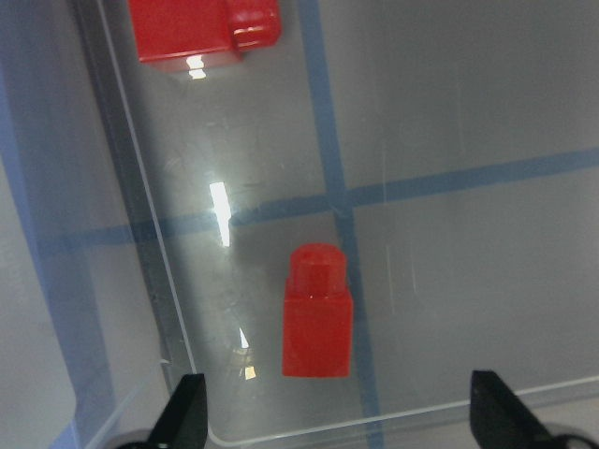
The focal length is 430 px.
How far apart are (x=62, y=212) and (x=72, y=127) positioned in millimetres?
41

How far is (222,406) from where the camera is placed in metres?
0.241

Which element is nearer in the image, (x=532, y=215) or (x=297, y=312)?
(x=297, y=312)

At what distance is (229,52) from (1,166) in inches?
3.68

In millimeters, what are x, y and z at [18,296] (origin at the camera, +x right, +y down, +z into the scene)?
(-94, 23, 143)

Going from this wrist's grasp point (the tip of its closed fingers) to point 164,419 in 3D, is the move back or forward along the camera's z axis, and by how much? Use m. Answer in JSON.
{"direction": "back", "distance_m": 0.044}

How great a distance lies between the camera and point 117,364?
200 millimetres

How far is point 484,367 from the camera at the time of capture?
24.0 cm

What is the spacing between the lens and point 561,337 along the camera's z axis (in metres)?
0.238

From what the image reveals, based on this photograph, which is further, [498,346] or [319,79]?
[498,346]

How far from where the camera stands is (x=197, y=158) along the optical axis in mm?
213

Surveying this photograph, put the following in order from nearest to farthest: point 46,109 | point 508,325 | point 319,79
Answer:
point 46,109
point 319,79
point 508,325

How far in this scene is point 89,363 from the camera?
6.96 inches

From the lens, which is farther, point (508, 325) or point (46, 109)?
point (508, 325)

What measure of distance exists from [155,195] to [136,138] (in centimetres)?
2.9

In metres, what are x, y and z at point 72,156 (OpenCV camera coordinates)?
(-0.098, -0.030, 0.186)

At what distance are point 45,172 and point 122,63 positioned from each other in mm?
68

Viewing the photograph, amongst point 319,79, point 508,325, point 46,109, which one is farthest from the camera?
point 508,325

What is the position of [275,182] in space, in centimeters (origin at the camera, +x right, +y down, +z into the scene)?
(-1.3, -2.2, 21.7)

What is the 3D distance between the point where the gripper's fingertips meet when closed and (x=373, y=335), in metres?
0.079

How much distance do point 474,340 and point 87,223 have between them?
0.204 meters

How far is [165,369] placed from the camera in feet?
0.770

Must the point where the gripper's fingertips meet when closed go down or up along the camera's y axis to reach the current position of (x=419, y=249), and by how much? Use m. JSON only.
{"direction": "up", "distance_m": 0.045}

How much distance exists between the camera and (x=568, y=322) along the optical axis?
0.236 meters

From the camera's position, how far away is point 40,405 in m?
0.146

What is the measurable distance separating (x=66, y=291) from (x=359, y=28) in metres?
0.171

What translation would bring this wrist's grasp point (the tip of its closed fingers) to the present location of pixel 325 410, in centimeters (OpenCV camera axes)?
(0.1, 4.6, 8.3)
